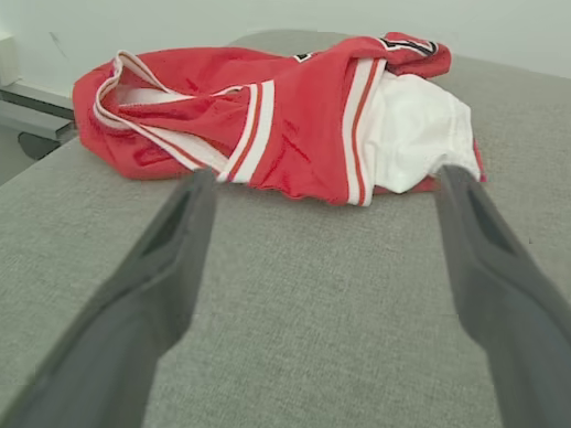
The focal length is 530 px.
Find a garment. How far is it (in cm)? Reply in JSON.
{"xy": [330, 126], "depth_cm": 30.0}
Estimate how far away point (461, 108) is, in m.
0.34
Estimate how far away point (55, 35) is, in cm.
92.2
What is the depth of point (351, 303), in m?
0.26
